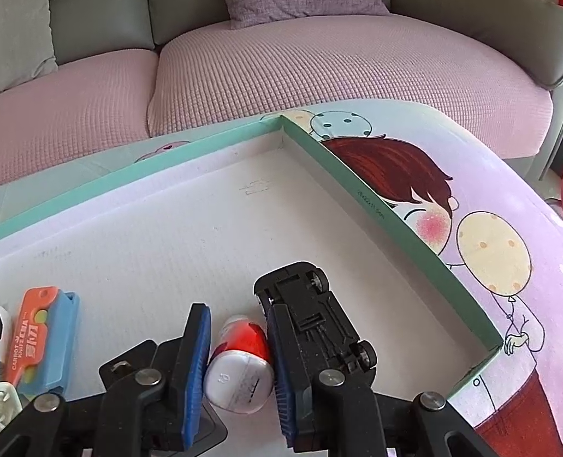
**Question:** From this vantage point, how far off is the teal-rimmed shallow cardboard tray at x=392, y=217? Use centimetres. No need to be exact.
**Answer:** 19 cm

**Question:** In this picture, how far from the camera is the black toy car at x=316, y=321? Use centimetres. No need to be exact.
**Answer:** 14 cm

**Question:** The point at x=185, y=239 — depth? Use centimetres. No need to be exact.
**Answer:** 21 cm

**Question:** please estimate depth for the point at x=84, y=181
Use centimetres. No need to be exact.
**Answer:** 27 cm

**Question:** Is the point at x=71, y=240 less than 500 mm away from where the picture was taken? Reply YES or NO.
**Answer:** YES

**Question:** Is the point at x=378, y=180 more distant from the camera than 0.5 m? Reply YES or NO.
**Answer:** NO

